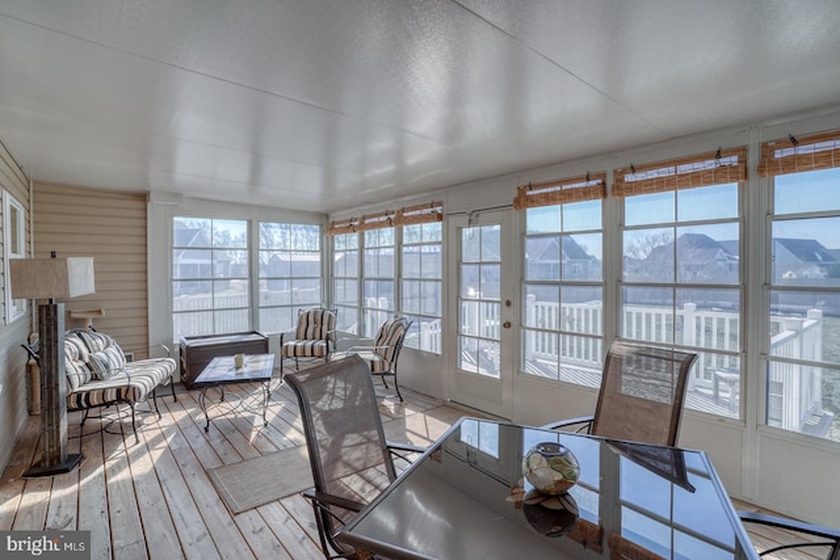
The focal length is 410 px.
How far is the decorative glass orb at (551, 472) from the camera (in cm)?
137.3
